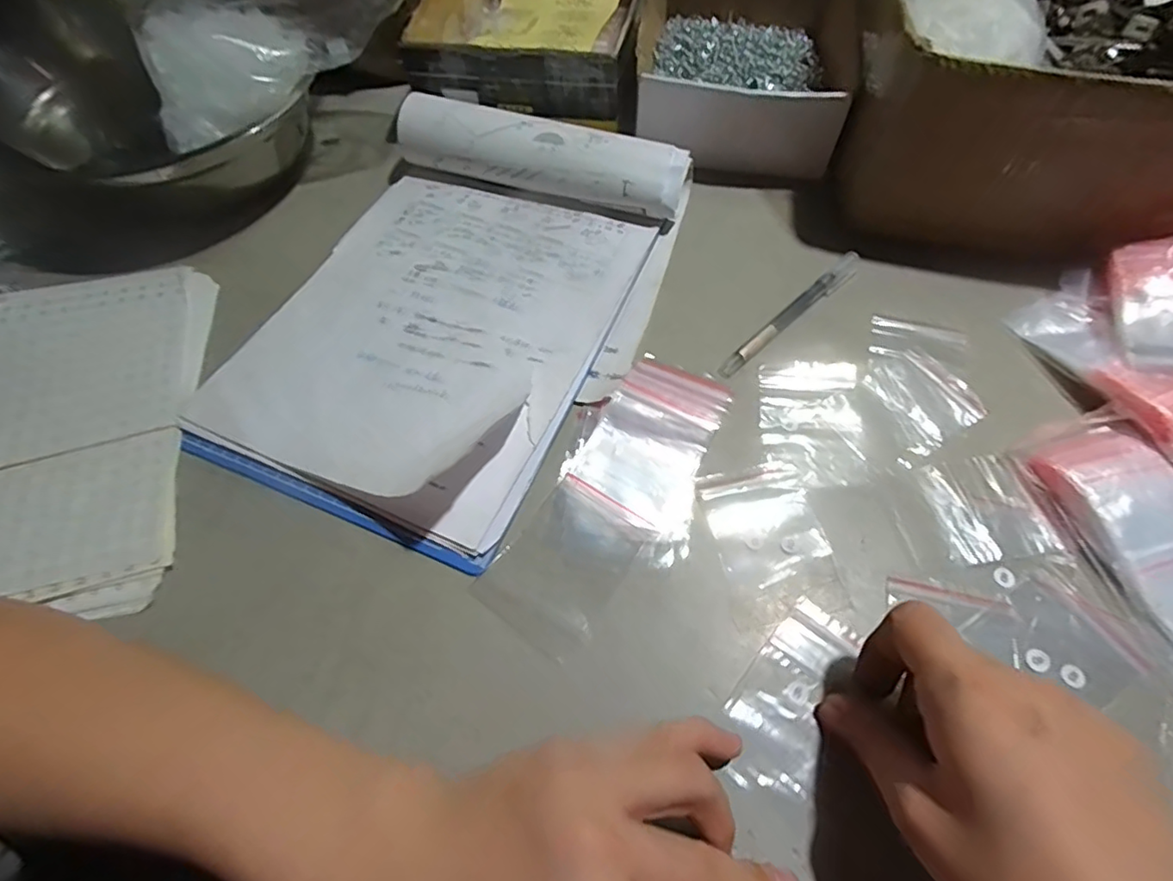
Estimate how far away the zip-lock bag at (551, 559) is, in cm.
30.9
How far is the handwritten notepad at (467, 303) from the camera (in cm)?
38.4
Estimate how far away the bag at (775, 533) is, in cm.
31.2
